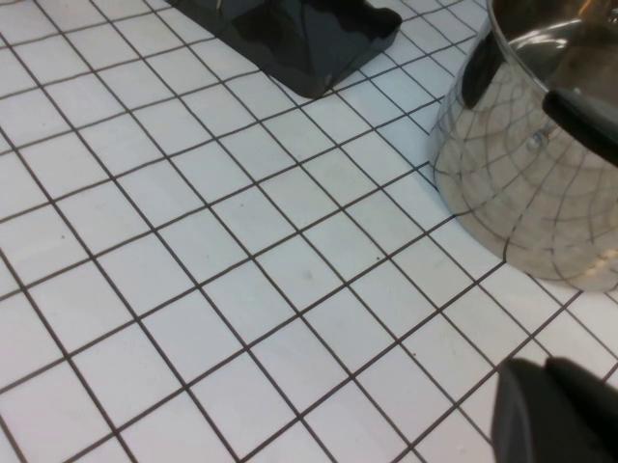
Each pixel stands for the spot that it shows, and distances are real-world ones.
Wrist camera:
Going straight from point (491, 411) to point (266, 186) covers 20.0 cm.
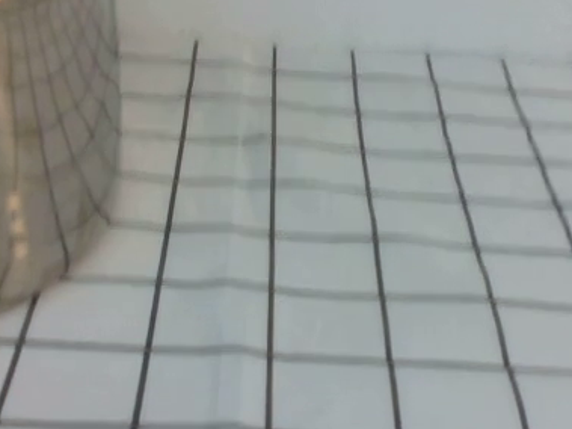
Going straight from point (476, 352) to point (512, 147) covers 16.9 cm.
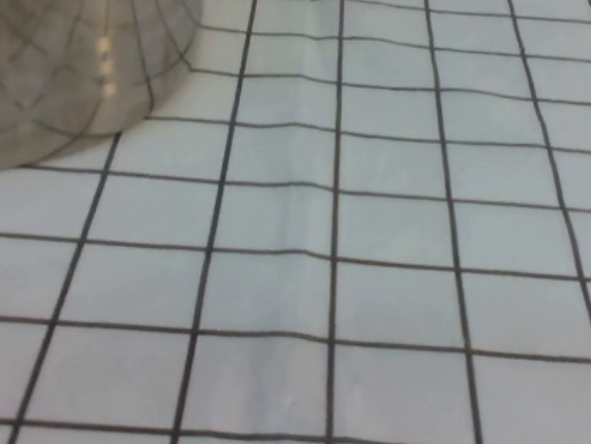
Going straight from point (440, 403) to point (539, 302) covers 6.3 cm.
